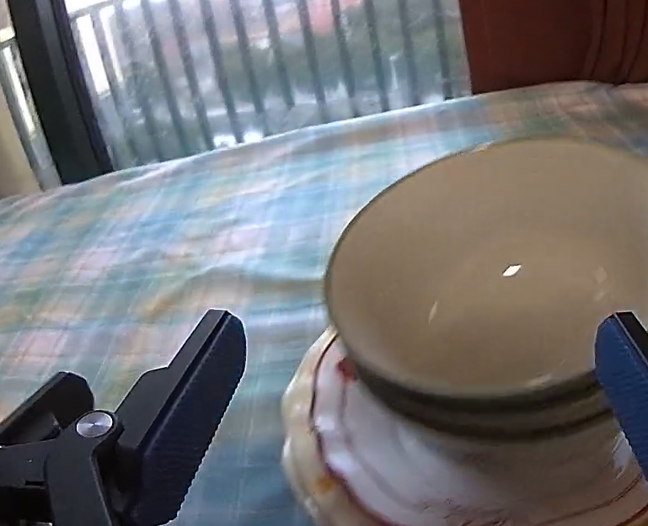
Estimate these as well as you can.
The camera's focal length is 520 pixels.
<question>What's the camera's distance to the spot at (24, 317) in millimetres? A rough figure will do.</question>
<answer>roughly 438 mm</answer>
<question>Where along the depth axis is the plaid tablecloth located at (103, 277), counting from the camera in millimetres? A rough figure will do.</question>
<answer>roughly 469 mm</answer>
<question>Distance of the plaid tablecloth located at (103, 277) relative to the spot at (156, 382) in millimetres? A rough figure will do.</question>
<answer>roughly 416 mm</answer>
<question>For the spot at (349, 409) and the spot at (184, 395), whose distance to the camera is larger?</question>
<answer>the spot at (349, 409)</answer>
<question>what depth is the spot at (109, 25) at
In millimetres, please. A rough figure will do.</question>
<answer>roughly 769 mm</answer>
